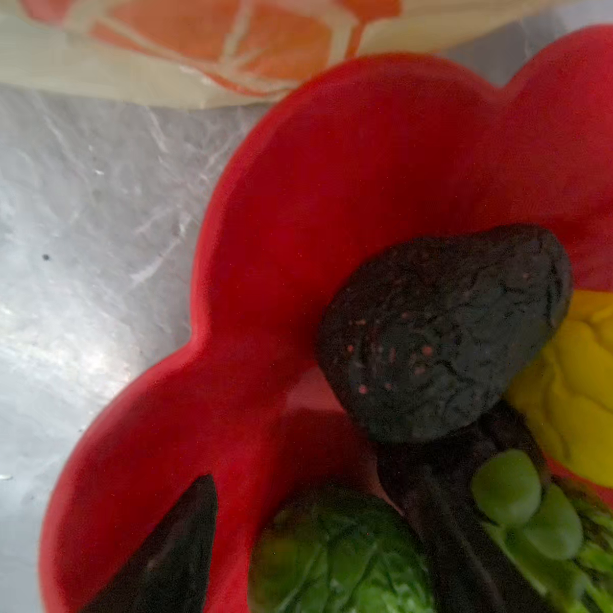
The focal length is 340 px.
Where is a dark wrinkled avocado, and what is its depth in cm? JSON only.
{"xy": [445, 313], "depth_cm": 8.8}
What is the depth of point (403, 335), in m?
0.087
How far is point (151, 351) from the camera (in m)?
0.115
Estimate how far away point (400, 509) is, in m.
0.121
